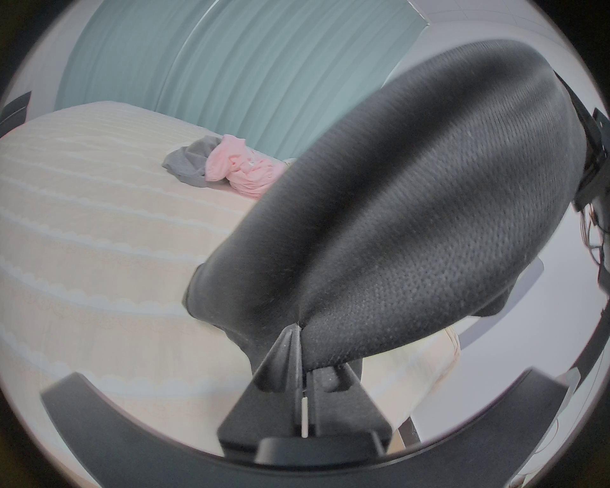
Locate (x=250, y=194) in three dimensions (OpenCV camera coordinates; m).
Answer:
(-0.147, -0.134, 0.427)

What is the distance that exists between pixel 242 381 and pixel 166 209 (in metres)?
0.27

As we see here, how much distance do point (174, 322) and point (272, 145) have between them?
5.351 ft

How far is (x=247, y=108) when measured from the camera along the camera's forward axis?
1109 millimetres

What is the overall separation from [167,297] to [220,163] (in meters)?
0.31

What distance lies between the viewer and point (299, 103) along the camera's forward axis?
1188 millimetres

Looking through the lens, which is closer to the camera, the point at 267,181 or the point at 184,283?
the point at 184,283

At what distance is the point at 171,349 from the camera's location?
108 mm

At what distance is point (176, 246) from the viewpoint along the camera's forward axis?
19.1 centimetres

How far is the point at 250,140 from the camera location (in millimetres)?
1305

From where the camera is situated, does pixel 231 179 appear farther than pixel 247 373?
Yes

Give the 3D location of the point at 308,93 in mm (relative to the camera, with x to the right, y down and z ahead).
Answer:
(34, -1329, 1142)

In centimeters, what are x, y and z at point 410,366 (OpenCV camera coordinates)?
(21.1, 24.5, 24.4)

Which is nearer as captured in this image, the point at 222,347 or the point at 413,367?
the point at 222,347

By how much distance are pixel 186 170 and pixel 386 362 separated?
1.821 ft

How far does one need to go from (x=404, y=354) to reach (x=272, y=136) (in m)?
1.70

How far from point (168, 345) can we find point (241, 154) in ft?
1.27

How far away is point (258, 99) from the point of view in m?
1.08

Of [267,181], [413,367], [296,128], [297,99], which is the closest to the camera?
[413,367]

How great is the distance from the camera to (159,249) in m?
0.17

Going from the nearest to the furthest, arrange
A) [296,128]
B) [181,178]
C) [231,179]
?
[181,178] < [231,179] < [296,128]

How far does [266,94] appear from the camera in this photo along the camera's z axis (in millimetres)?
1065

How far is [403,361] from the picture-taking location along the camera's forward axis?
0.812 feet
